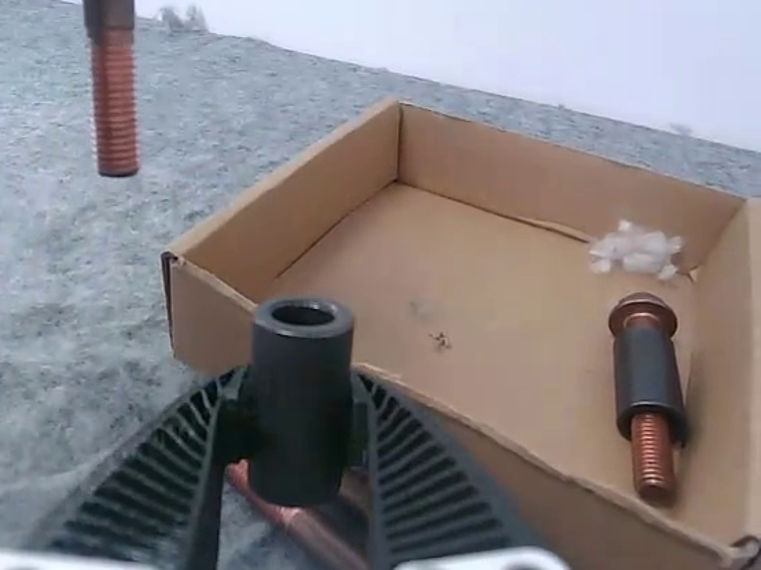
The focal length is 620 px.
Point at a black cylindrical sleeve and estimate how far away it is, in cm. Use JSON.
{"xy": [301, 344], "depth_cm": 10.2}
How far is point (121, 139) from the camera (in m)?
0.12
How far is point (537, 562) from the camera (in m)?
0.07
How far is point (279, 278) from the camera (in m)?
0.23
